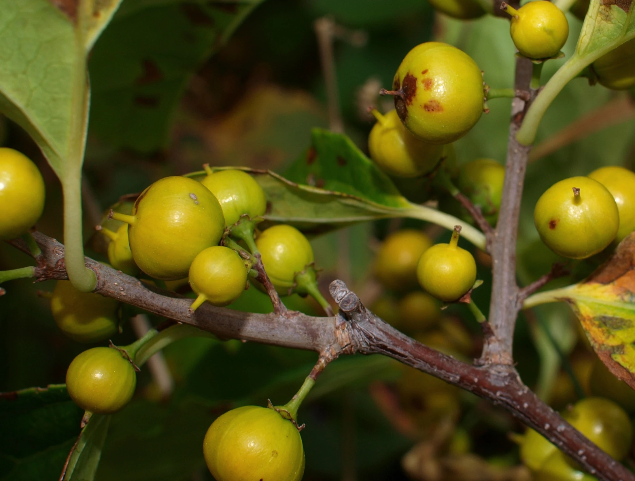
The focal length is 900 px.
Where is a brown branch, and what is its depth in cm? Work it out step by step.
Position in the image: (508, 233)
Edges: (495, 363), (523, 58)
Size in the image = sqrt((523 - 495)^2 + (363 - 58)^2) = 306 px
Actual size: about 2.7 cm
Distance from the camera = focal length * actual size / size in the image = 900 * 2.7 / 306 = 7.9 cm
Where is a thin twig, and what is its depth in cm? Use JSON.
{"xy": [542, 281], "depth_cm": 7.9}
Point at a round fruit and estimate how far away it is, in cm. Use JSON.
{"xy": [172, 226], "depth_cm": 6.7}
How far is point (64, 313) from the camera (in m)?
0.07
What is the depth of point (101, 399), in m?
0.07
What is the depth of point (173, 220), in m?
0.07
